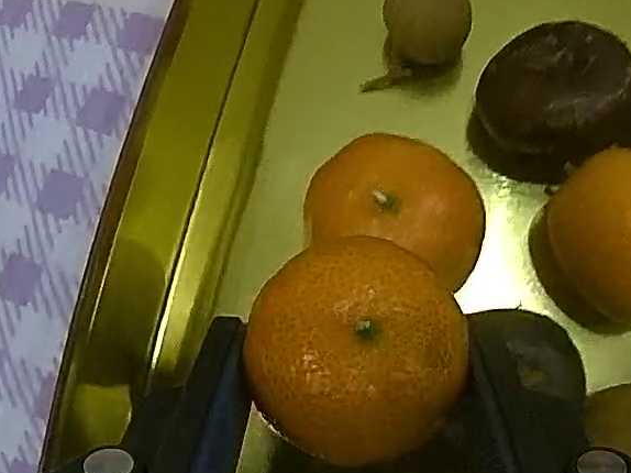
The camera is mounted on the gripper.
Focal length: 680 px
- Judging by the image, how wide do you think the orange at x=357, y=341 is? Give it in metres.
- 0.034 meters
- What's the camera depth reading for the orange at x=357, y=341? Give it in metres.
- 0.094 meters
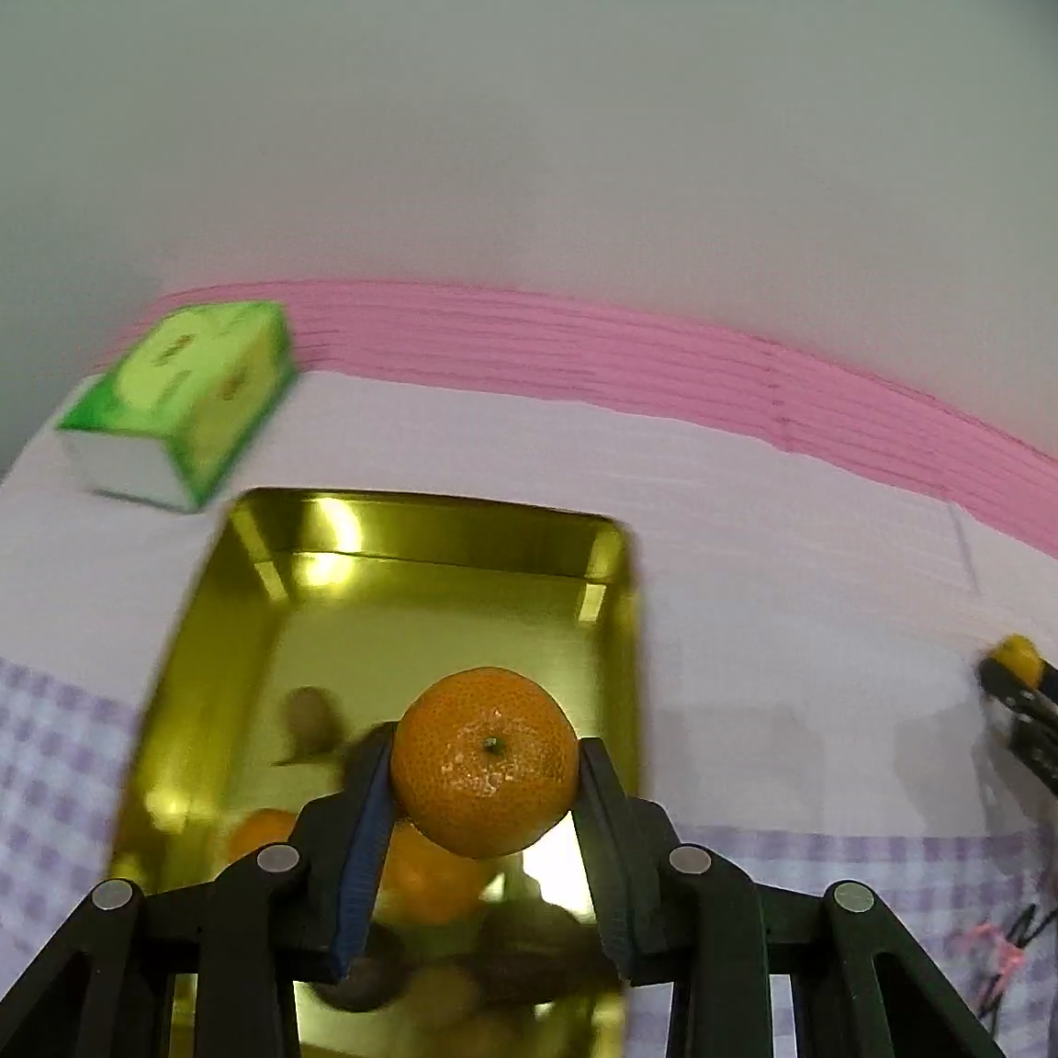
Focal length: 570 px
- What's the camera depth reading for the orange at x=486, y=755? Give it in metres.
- 0.095 meters
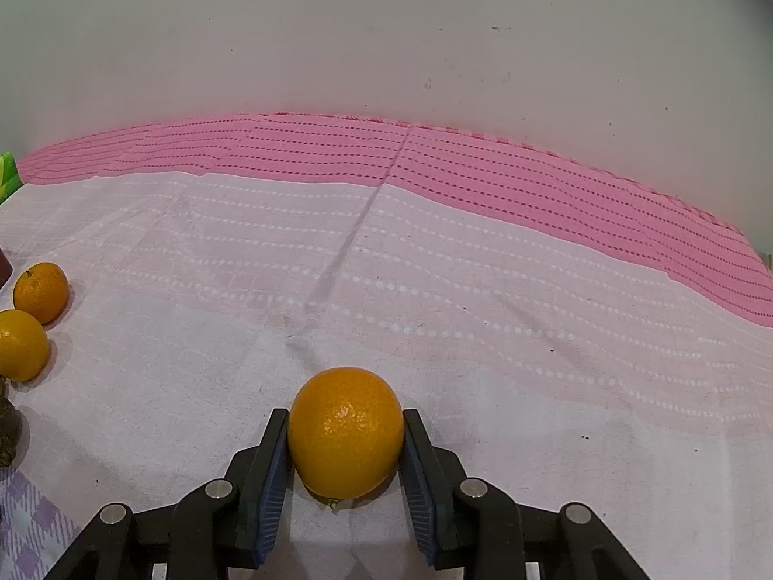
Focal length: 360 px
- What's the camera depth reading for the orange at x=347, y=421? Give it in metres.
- 0.096 meters
